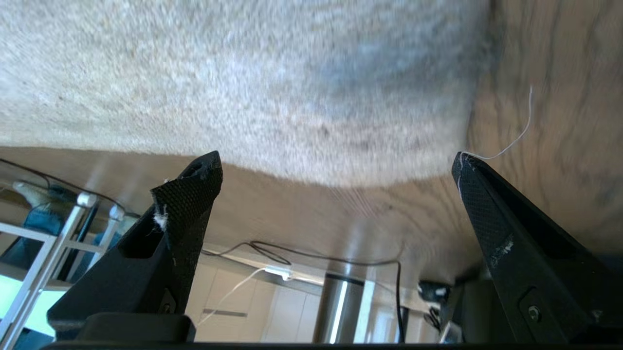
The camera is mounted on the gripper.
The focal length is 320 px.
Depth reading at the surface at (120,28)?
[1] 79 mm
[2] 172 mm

[2] 172 mm

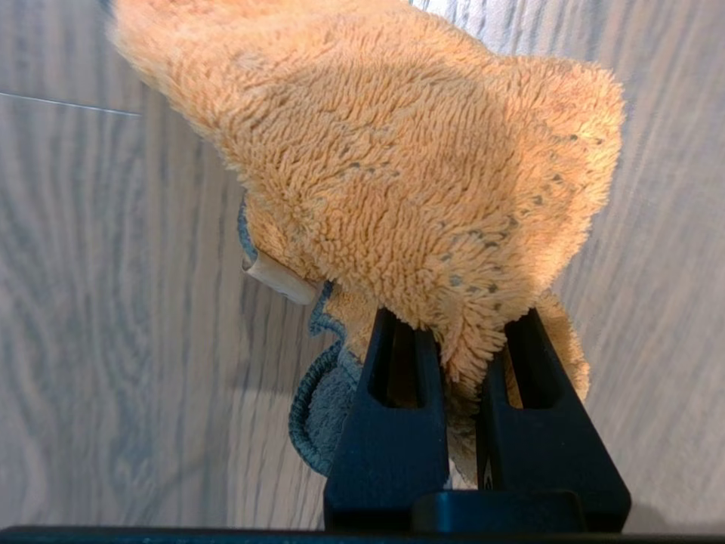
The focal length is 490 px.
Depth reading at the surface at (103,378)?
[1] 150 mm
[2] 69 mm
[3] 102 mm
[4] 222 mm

[4] 222 mm

